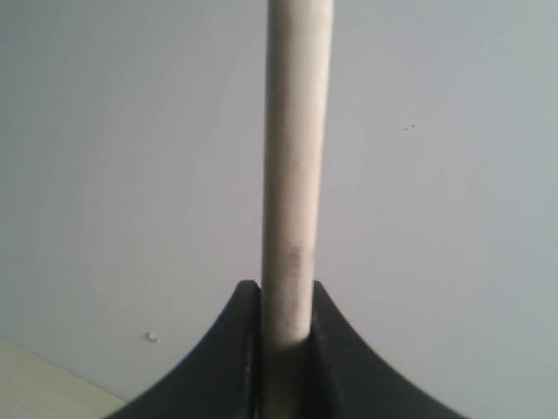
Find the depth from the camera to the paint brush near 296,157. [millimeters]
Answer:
About 77 mm.
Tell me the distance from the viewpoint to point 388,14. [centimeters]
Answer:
It's about 50.9 cm away.
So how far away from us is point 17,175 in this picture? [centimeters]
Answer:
Around 75.8 cm.
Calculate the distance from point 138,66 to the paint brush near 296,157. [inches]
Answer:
My estimate is 24.7 in.
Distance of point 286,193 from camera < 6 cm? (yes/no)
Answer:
No
